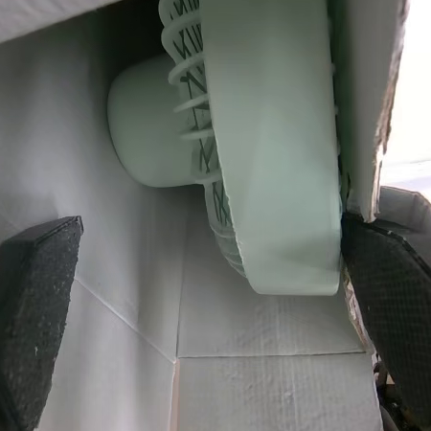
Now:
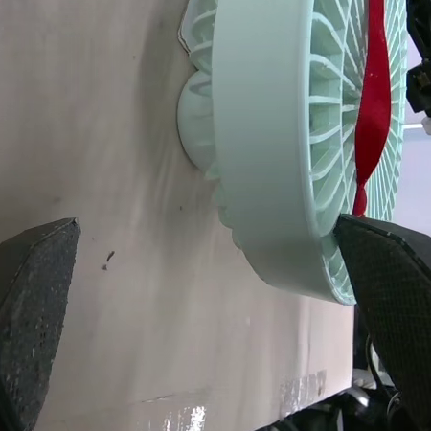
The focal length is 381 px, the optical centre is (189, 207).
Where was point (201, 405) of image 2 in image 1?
out of view
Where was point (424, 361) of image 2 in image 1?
on the gripper
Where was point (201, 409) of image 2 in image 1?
out of view
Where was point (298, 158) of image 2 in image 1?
moved
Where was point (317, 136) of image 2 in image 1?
moved
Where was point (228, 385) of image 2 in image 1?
out of view
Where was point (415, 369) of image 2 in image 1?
on the gripper
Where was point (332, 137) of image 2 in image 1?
moved
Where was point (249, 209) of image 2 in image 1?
moved
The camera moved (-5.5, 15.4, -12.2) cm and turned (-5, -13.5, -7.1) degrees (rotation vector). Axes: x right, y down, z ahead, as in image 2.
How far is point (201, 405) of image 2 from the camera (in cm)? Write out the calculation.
Same point in image 1: out of view, so can't triangulate
Estimated depth ≈ 16.2 cm
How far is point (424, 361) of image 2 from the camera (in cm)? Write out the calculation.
Same point in image 1: it moves with the camera, so can't triangulate
Estimated depth ≈ 6.7 cm
